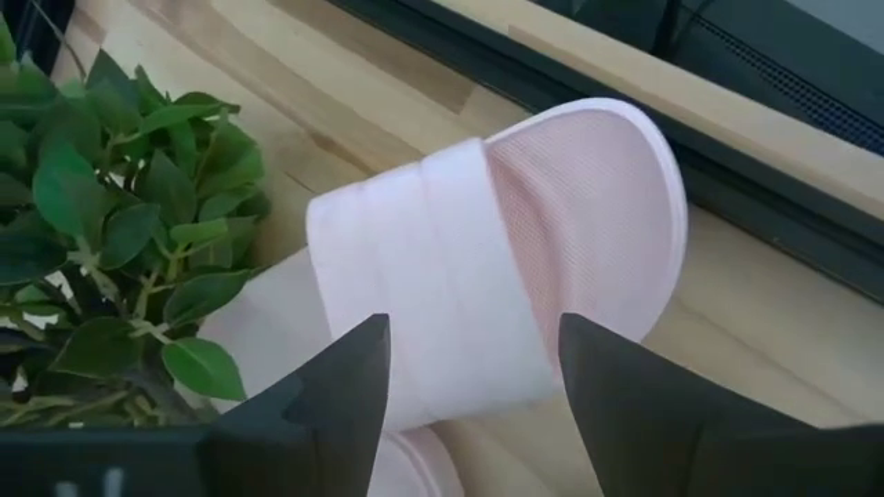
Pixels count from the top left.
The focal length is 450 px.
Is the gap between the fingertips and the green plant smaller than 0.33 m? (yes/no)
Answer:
yes
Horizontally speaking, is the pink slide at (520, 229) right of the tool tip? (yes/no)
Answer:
yes
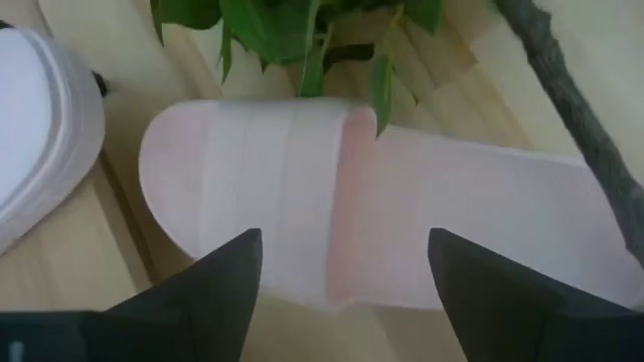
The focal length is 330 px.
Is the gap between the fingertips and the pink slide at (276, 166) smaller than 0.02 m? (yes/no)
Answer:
no
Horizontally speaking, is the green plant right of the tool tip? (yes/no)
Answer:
no
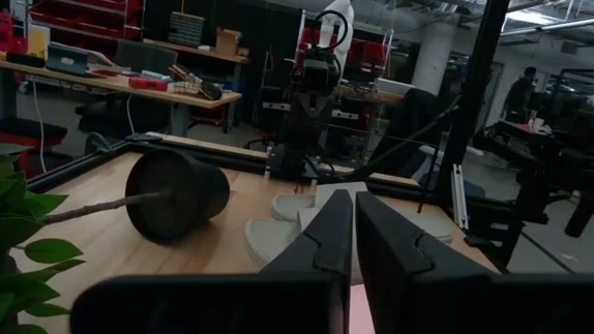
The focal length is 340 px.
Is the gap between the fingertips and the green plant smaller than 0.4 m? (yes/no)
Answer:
yes
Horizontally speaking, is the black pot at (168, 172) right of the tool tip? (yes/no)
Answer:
no
